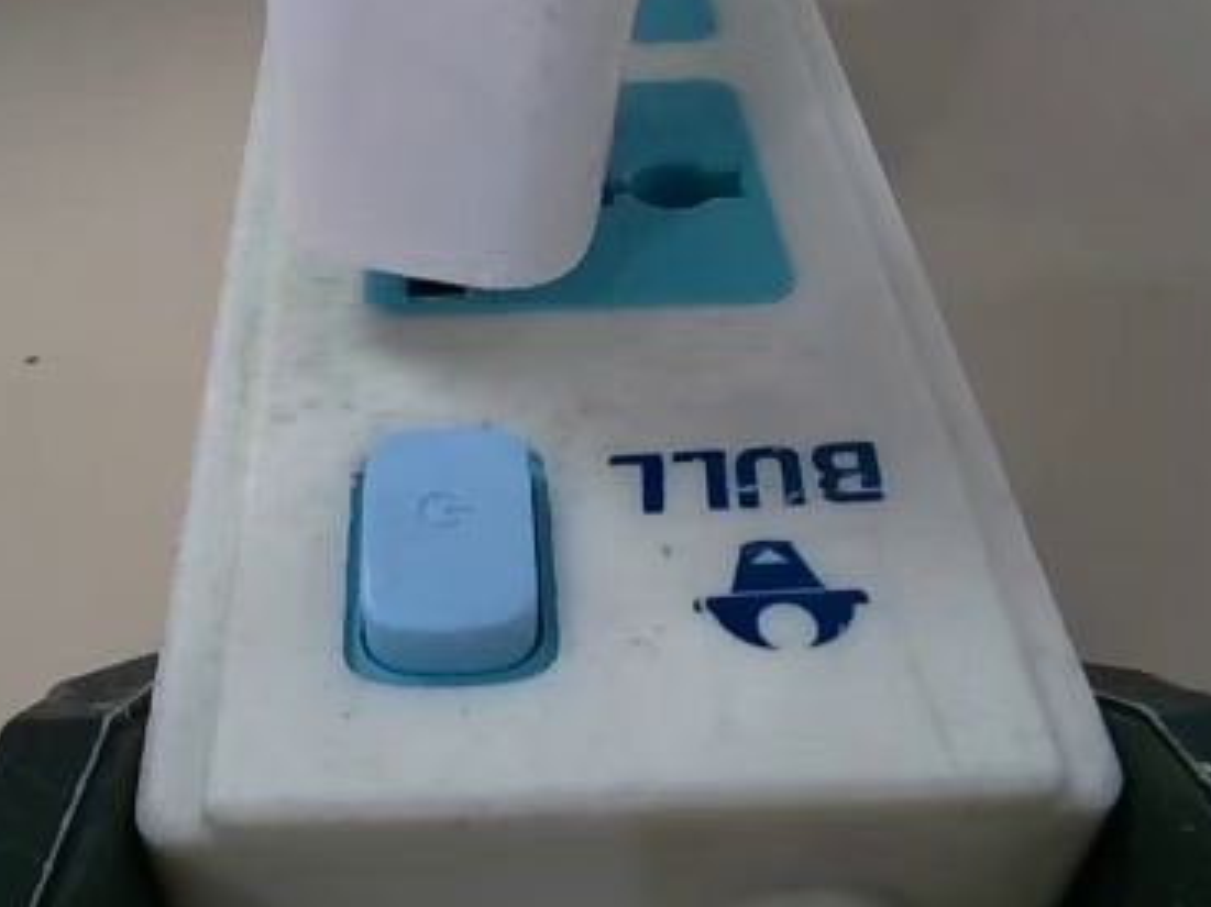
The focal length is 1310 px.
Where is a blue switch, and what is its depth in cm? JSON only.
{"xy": [447, 516], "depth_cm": 8.0}
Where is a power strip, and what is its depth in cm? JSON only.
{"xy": [621, 667], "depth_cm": 7.6}
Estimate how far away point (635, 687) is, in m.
0.07
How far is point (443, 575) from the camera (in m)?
0.08
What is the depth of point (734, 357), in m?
0.09
